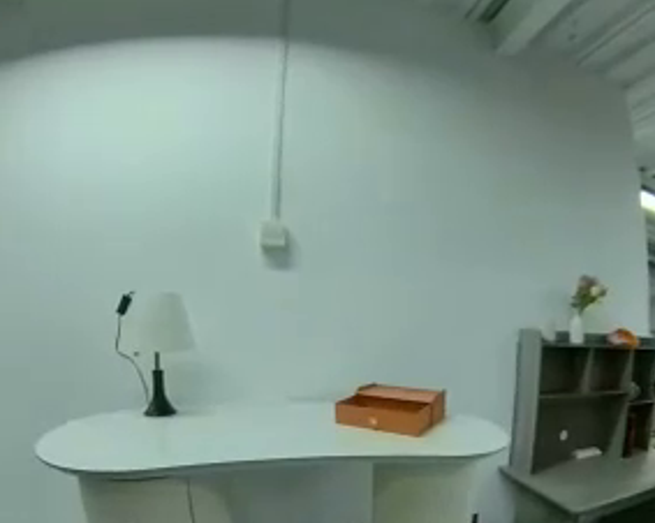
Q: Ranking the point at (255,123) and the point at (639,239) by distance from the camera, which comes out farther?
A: point at (639,239)
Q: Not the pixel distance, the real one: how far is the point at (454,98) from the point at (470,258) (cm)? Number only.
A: 72
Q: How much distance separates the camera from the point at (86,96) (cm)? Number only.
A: 126
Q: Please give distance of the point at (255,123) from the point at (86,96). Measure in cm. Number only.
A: 69
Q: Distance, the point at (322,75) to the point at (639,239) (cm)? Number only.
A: 178
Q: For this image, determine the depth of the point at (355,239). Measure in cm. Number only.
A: 129
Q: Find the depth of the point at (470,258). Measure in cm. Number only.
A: 134
